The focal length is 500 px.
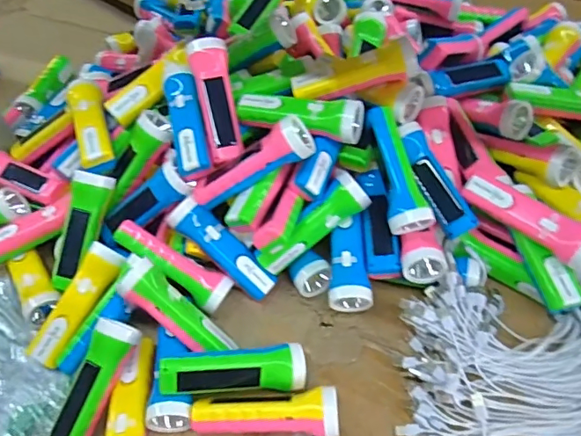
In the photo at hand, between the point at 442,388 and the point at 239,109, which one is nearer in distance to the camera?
the point at 442,388

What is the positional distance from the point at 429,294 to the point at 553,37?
0.54m

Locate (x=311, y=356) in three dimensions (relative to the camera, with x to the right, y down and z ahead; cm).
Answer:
(2.6, 17.2, 62.0)

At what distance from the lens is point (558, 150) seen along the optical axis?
63.3 cm

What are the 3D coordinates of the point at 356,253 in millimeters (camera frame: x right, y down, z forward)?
(83, 45, 633)

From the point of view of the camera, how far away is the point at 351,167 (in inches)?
26.33

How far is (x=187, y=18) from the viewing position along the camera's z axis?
0.90 meters

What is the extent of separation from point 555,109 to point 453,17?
0.26 metres

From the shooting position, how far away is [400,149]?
625mm

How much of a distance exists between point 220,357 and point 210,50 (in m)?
0.39

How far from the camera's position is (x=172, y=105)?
66.9 cm

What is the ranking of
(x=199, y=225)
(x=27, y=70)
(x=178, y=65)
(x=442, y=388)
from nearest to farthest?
(x=442, y=388) → (x=199, y=225) → (x=178, y=65) → (x=27, y=70)

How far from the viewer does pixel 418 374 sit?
570 mm

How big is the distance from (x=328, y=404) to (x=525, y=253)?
0.30 meters

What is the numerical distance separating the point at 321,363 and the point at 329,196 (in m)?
0.21

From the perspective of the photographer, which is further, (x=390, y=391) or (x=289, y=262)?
(x=289, y=262)

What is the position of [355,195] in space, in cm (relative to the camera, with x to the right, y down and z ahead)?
(8.0, -2.8, 61.9)

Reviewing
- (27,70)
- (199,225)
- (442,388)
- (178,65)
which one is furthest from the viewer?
(27,70)

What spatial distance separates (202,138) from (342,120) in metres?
0.18

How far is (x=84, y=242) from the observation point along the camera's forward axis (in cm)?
66.1

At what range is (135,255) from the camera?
2.109ft

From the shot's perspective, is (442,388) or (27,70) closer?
(442,388)

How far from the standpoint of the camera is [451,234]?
24.81 inches
